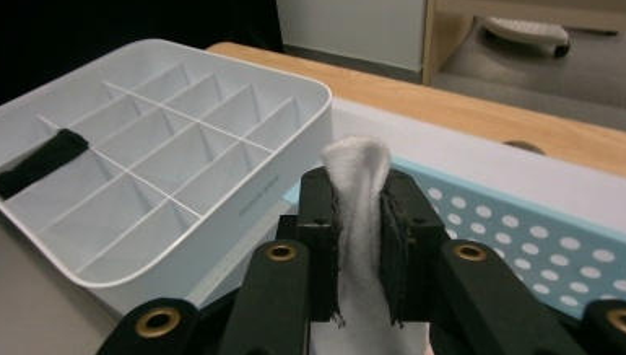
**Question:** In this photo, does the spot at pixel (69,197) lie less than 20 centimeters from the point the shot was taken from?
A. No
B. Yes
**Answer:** A. No

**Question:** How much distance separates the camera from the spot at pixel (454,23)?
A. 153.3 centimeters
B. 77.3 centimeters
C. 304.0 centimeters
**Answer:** A. 153.3 centimeters

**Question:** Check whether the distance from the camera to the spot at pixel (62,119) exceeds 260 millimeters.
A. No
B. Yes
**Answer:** B. Yes

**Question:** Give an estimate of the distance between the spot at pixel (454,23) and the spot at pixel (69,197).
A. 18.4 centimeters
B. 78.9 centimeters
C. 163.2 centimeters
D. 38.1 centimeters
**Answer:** C. 163.2 centimeters

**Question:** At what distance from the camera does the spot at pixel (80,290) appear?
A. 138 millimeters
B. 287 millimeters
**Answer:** B. 287 millimeters

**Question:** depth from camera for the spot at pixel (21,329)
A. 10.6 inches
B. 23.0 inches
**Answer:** A. 10.6 inches

